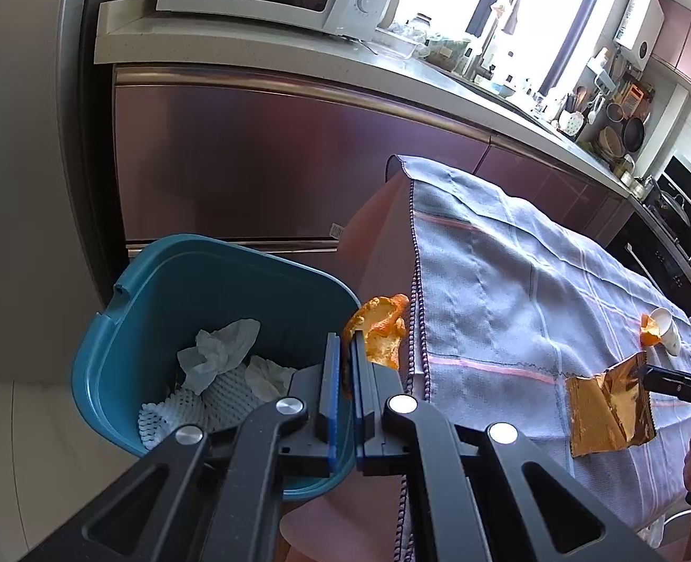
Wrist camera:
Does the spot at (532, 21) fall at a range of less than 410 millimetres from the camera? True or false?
False.

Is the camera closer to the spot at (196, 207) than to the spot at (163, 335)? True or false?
False.

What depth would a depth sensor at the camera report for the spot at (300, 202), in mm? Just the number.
577

